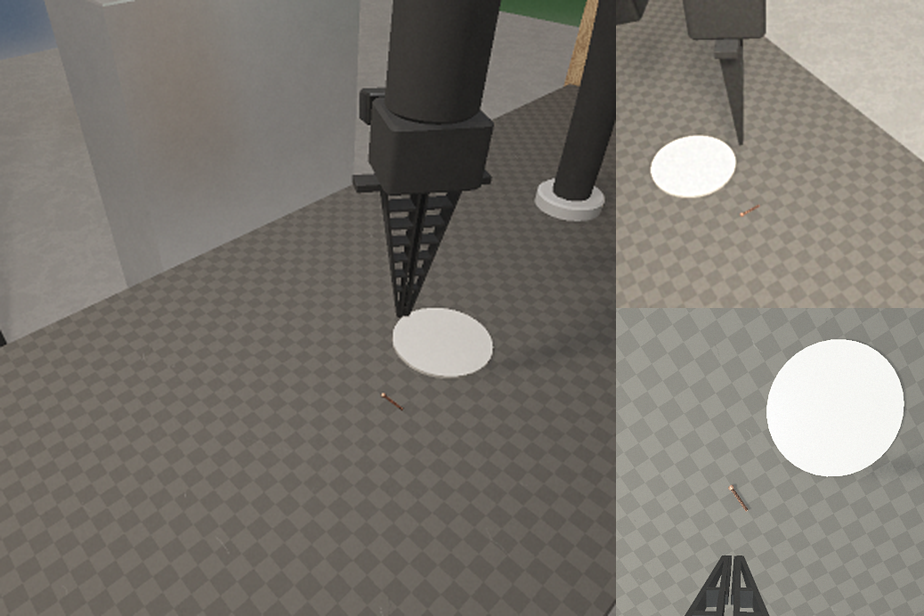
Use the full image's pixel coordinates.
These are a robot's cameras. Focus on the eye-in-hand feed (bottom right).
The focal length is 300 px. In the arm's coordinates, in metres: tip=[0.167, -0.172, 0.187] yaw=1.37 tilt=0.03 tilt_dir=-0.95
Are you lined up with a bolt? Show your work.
Bolt: at (738, 498)
Where the gripper would land: (741, 491)
Error right in the image ≈ -0.002 m
Error up in the image ≈ -0.005 m
Image right, in the arm's axes = (cos(yaw), sin(yaw)) = (cos(1.37), sin(1.37)) = (0.199, 0.980)
Image up, in the arm's axes = (-sin(yaw), cos(yaw)) = (-0.980, 0.199)
Move = error right × image right + error up × image up = -0.002 × (0.199, 0.980) + (-0.005) × (-0.980, 0.199) = (0.005, -0.003) m
Goal = tip + move = (0.167, -0.172) + (0.005, -0.003) = (0.172, -0.175) m
Distance to move = √(0.005² + (-0.003)²) = 0.006 m
Lined up (within 0.02 m)? 0.006 < 0.02, so yes
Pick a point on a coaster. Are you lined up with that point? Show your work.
Coaster: at (835, 408)
Where the gripper would land: (741, 491)
Error right in the image ≈ 0.072 m
Error up in the image ≈ 0.071 m
Image right, in the arm's axes = (cos(yaw), sin(yaw)) = (cos(1.37), sin(1.37)) = (0.199, 0.980)
Image up, in the arm's axes = (-sin(yaw), cos(yaw)) = (-0.980, 0.199)
Move = error right × image right + error up × image up = 0.072 × (0.199, 0.980) + 0.071 × (-0.980, 0.199) = (-0.055, 0.085) m
Goal = tip + move = (0.167, -0.172) + (-0.055, 0.085) = (0.112, -0.087) m
Distance to move = √((-0.055)² + 0.085²) = 0.101 m
Lined up (within 0.02 m)? 0.101 ≥ 0.02, so no
